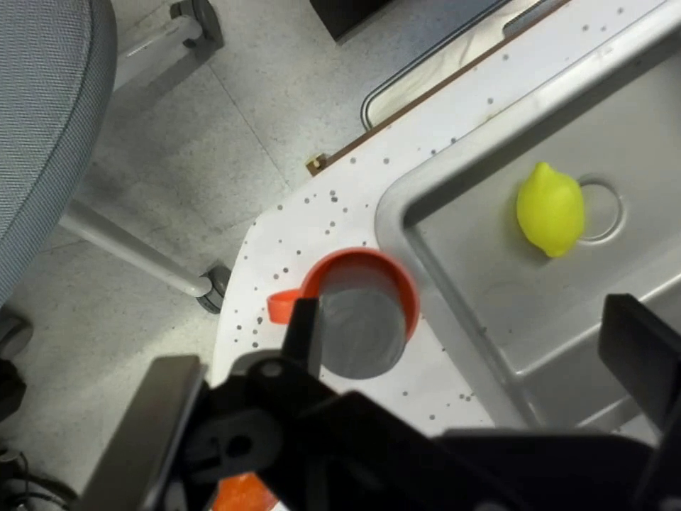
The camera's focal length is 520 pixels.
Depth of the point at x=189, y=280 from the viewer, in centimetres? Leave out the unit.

73.6

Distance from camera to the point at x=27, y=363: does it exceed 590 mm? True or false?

True

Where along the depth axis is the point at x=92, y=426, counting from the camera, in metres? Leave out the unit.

0.891

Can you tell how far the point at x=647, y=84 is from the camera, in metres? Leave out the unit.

0.301

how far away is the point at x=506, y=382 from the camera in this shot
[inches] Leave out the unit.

12.1

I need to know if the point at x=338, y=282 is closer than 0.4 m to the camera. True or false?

True

